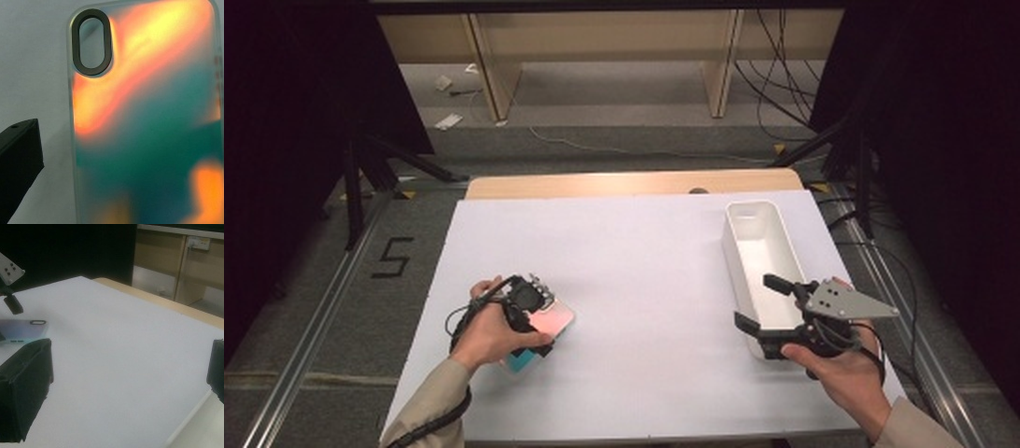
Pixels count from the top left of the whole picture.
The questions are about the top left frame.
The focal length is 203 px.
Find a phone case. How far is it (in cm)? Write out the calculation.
Location: (147, 116)
Endpoints: (70, 113), (223, 111)
Size in the image = √((223 − 70)² + (113 − 111)²) = 153 px
Actual size ≈ 8.0 cm
Distance from the camera = focal length × actual size / size in the image = 203 × 8.0 / 153 = 10.6 cm
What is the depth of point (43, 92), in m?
0.114
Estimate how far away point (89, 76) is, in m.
0.109
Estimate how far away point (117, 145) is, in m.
0.095
